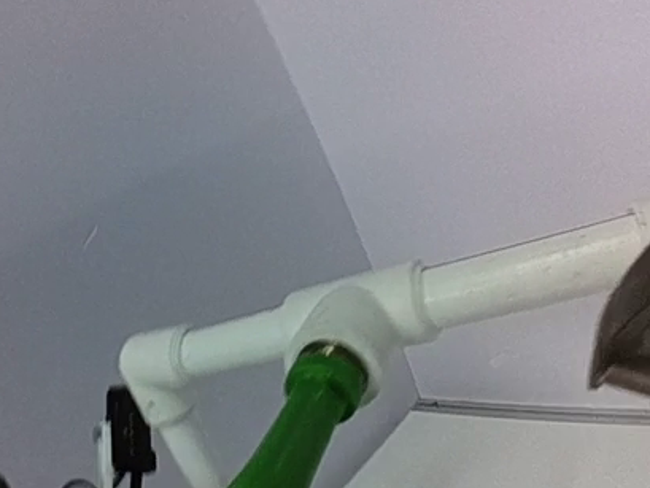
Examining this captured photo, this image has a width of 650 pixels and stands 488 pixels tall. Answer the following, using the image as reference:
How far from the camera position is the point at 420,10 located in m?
0.609

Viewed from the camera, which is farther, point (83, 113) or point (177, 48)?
point (177, 48)

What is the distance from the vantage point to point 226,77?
2.285ft

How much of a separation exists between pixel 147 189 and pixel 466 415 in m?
0.542

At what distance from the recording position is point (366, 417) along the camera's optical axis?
785 millimetres

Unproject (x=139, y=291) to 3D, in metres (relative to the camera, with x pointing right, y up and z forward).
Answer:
(-0.202, -0.050, 0.570)

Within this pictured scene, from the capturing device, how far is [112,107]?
57.7cm

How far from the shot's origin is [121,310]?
1.811 feet

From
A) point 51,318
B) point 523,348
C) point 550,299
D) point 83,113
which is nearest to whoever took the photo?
point 550,299

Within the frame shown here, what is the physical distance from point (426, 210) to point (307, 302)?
51.2 centimetres

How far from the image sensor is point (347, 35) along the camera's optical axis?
2.250ft

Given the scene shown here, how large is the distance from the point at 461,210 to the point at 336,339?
52.9 cm

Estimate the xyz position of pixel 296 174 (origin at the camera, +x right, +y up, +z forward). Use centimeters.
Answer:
(-3.9, 9.7, 75.6)

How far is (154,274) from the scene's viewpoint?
0.587m

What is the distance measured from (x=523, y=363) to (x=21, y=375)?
2.037ft

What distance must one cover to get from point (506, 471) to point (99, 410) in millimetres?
485

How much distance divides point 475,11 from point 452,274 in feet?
1.536

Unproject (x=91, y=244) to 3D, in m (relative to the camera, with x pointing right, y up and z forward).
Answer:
(-0.244, 0.003, 0.539)

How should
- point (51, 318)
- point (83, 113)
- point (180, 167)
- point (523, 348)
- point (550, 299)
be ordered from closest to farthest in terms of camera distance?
point (550, 299) → point (51, 318) → point (83, 113) → point (180, 167) → point (523, 348)

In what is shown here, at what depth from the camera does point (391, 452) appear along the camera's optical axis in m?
0.753

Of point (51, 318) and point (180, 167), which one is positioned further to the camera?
point (180, 167)

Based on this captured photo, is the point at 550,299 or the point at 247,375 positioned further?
the point at 247,375

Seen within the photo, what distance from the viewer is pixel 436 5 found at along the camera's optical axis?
1.952ft
